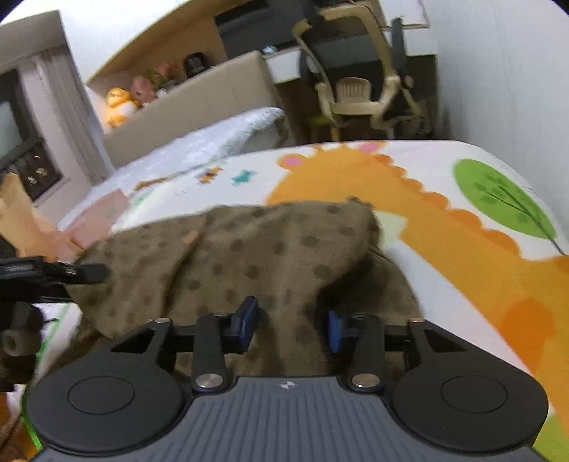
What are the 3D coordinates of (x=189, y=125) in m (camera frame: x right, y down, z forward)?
(-0.602, -0.713, 1.428)

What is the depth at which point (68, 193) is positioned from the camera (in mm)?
1815

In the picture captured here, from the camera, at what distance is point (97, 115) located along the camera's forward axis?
63.19 inches

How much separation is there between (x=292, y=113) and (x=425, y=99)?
2.406 feet

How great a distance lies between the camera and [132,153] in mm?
1672

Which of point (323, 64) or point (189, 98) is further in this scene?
point (189, 98)

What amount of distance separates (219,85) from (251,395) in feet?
5.055

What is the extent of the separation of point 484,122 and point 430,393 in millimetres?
1076

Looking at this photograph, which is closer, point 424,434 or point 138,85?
point 424,434

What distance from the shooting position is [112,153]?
5.708ft

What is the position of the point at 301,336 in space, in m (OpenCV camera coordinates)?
(0.006, 0.042, 0.117)

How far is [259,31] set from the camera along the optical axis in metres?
1.272

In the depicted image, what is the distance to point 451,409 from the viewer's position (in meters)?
0.042

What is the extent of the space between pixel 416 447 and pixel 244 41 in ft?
6.198

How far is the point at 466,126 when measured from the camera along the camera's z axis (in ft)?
3.000

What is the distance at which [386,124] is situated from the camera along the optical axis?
0.969 metres

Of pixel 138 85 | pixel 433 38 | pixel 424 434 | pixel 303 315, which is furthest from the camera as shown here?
pixel 138 85
